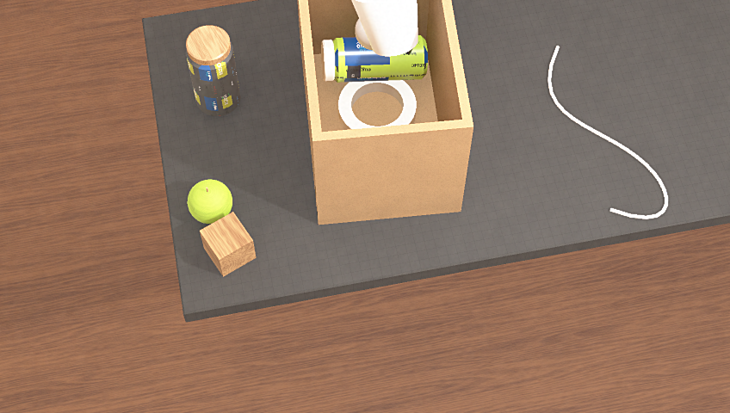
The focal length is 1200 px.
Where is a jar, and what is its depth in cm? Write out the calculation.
Pixel: (368, 64)
Endpoints: (321, 60), (427, 57)
Span in pixels = sqrt((427 - 321)**2 + (60 - 57)**2) = 106 px
Physical span ~ 15.1 cm
Distance = focal length * physical span / span in pixels = 1200 * 15.1 / 106 = 170.9 cm
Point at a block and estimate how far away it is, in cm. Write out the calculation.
Pixel: (228, 243)
Endpoints: (215, 222), (240, 265)
Span in pixels = sqrt((240 - 215)**2 + (265 - 222)**2) = 50 px
Physical span ~ 6.8 cm
Distance = focal length * physical span / span in pixels = 1200 * 6.8 / 50 = 163.2 cm
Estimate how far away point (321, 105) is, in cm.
176.4
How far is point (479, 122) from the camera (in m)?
1.754
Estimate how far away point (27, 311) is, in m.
2.588
